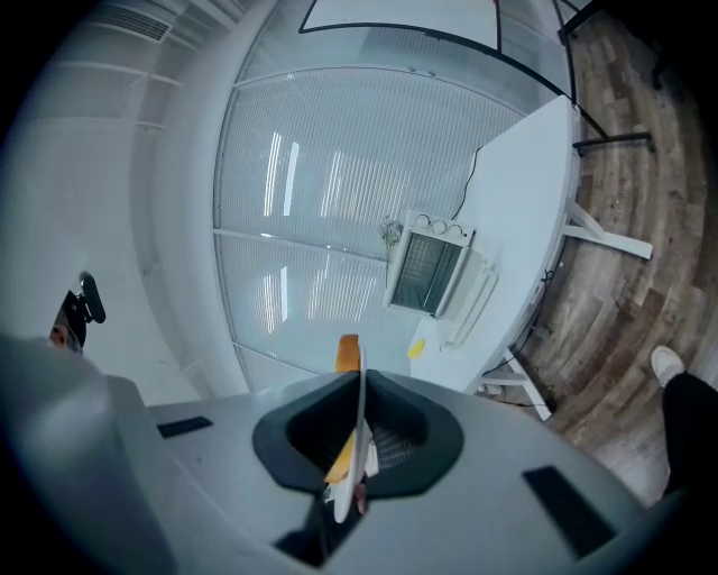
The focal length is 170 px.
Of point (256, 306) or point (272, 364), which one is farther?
point (272, 364)

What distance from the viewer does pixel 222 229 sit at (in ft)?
3.33

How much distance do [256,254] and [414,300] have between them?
1.06m

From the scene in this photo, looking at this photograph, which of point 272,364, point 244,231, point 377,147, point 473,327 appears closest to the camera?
point 473,327

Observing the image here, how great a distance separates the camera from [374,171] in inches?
30.27

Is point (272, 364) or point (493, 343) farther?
point (272, 364)

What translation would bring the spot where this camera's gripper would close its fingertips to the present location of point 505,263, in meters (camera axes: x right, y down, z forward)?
(0.395, -0.119, 0.267)

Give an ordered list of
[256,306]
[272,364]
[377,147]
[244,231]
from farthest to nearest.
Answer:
[272,364]
[256,306]
[244,231]
[377,147]

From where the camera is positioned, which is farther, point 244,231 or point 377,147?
point 244,231

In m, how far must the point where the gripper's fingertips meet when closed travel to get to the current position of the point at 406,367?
1.30

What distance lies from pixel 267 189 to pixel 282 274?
21.87 inches

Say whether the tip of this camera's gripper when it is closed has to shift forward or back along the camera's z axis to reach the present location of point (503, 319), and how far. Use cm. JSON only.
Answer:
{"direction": "forward", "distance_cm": 23.5}

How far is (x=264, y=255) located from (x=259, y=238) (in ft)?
0.38

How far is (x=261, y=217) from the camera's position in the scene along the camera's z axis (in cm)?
95.0

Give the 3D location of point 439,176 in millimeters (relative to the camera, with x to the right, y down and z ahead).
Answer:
(396, -565, 727)

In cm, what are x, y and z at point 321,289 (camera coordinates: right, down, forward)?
(-25.7, 0.9, 107.6)

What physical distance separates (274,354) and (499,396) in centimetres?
191.5

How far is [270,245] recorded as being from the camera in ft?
3.31

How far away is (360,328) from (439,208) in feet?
2.89

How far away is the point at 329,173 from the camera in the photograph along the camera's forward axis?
31.58 inches

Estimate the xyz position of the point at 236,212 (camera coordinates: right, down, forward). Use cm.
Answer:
(-86.5, -52.0, 96.0)

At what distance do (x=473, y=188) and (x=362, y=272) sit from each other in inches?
28.23

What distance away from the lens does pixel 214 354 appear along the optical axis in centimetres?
163.2

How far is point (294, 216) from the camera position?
91.9 centimetres

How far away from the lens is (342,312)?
1.12m

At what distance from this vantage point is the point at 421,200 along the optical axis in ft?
2.59

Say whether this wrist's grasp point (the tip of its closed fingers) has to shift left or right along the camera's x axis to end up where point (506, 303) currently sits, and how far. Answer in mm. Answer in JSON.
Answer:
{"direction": "right", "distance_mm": 366}
